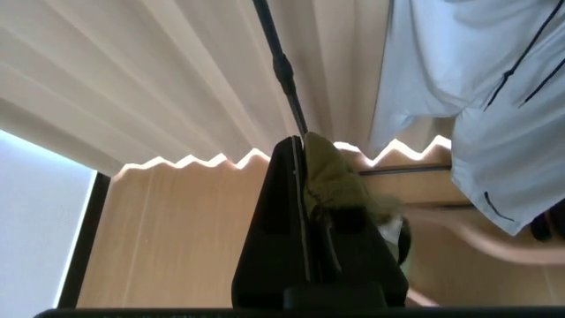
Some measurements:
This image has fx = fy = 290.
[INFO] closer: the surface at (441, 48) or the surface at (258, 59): the surface at (441, 48)
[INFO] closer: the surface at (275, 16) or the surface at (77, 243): the surface at (275, 16)
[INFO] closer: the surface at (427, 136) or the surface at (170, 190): the surface at (427, 136)
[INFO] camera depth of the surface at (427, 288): 1033 millimeters
